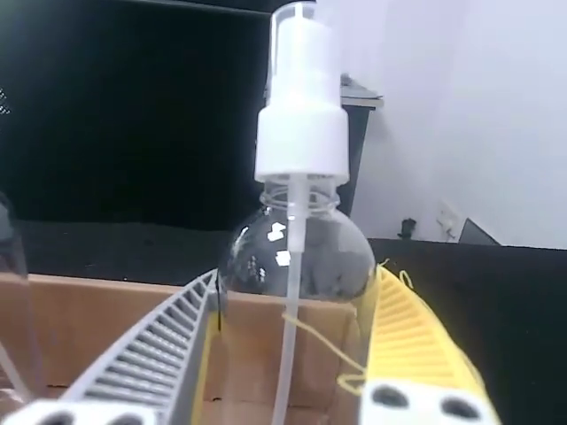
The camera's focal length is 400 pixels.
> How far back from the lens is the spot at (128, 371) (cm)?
8.2
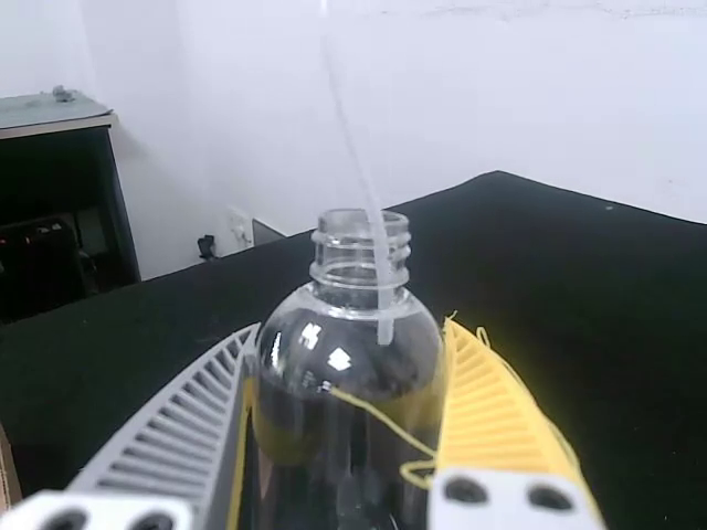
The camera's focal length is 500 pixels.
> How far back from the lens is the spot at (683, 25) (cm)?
51.9
